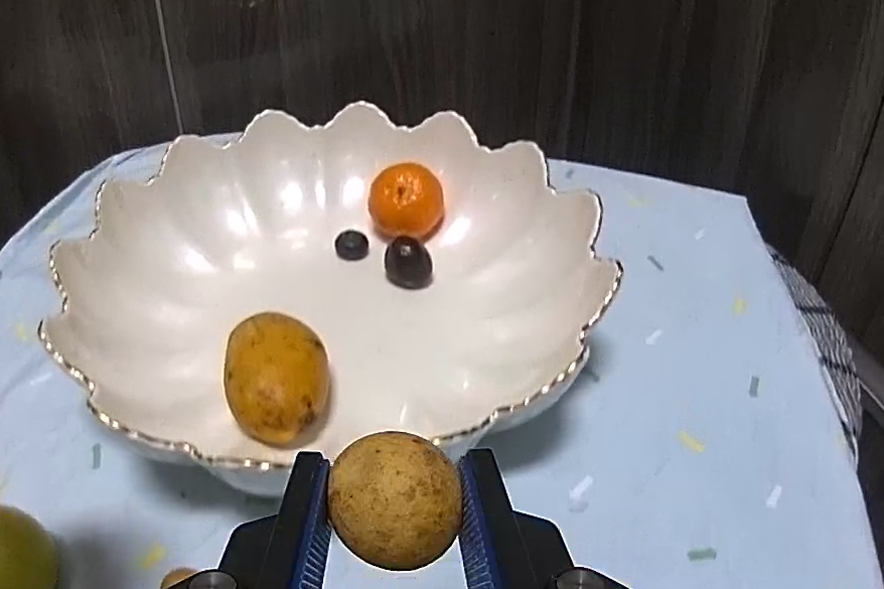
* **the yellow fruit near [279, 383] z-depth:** 26.2 centimetres
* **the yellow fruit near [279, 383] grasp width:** 4.7 centimetres
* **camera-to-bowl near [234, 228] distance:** 38.8 centimetres
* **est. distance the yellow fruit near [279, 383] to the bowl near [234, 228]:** 16.0 centimetres
